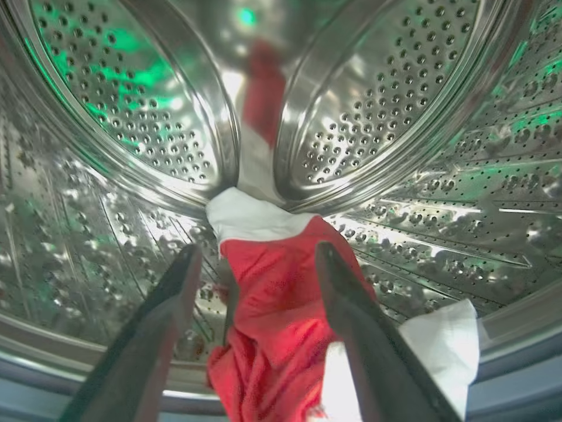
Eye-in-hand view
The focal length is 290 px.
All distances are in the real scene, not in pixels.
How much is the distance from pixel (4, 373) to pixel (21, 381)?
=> 0.009 m
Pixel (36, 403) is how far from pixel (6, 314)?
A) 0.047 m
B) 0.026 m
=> A) 0.047 m
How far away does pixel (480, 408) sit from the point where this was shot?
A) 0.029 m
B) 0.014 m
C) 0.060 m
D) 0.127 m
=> D) 0.127 m
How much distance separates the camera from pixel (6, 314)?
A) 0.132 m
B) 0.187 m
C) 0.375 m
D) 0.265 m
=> A) 0.132 m
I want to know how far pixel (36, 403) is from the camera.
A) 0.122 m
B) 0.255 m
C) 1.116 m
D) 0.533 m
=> A) 0.122 m
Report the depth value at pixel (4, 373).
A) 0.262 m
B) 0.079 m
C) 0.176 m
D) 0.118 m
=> D) 0.118 m
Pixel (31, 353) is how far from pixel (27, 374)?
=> 0.010 m
